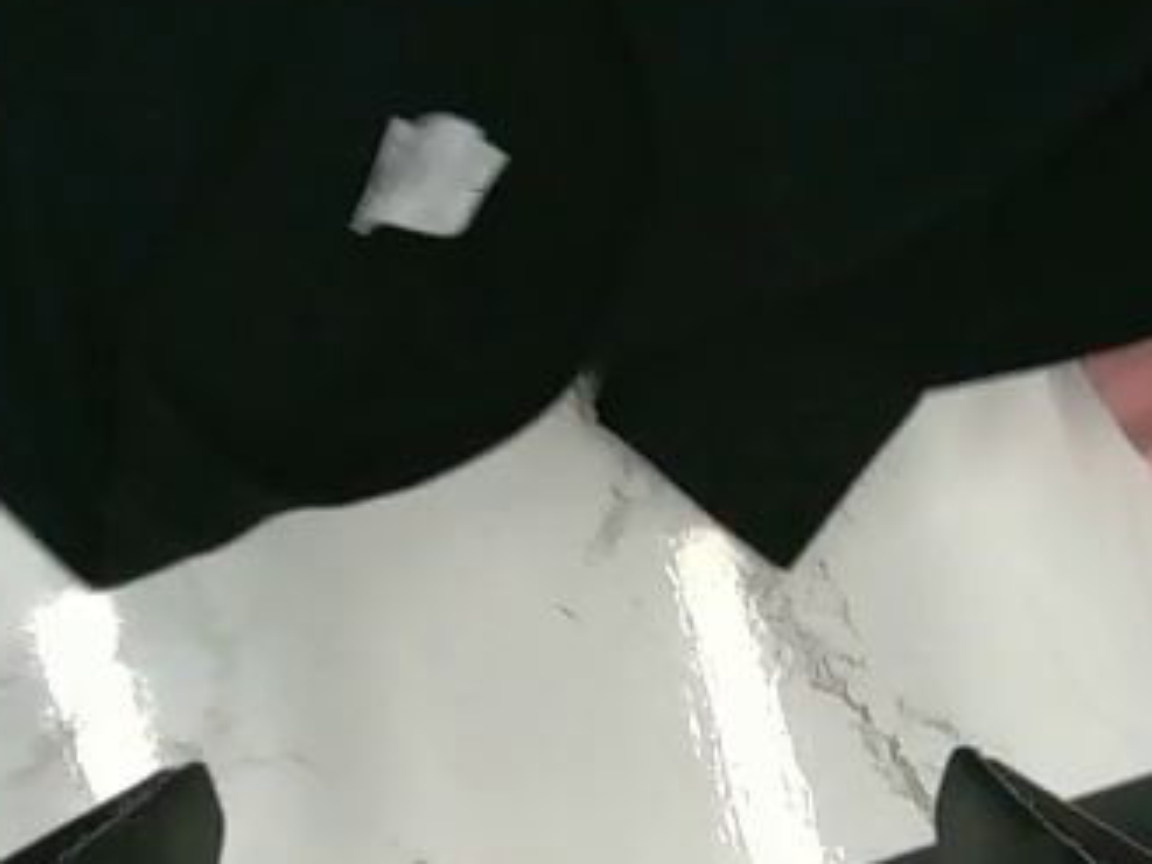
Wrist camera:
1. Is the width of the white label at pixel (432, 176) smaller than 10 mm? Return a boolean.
False
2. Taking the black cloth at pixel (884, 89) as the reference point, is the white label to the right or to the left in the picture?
Left.
